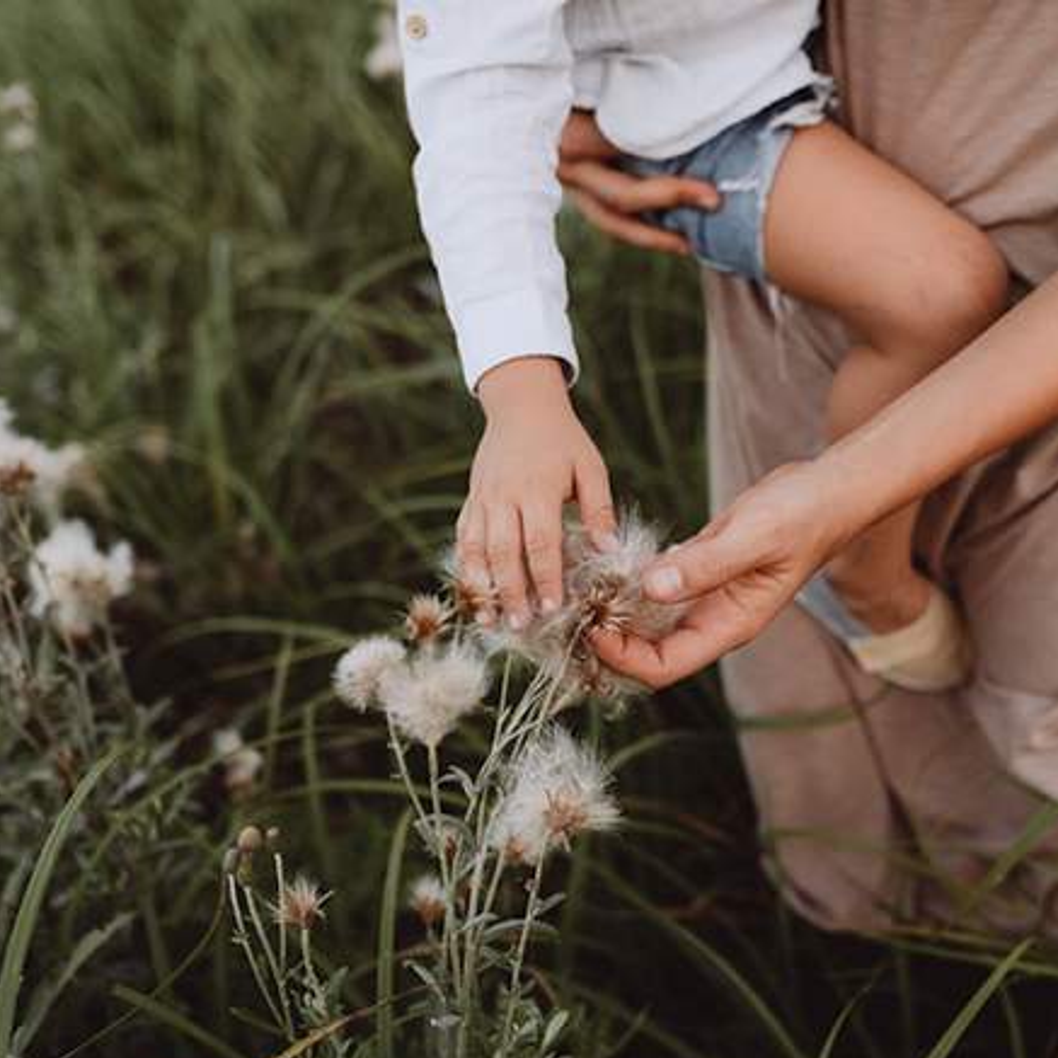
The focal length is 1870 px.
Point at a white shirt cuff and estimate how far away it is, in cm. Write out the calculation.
Location: (514, 332)
Opposite edges: (458, 337), (570, 328)
Span in the image = sqrt((570 - 458)^2 + (337 - 328)^2) = 112 px
Real span ≈ 7.5 cm
Distance = focal length * real span / span in the image = 1870 * 7.5 / 112 = 125.2 cm
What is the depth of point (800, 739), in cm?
178.1
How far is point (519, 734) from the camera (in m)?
1.215
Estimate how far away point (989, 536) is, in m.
1.575
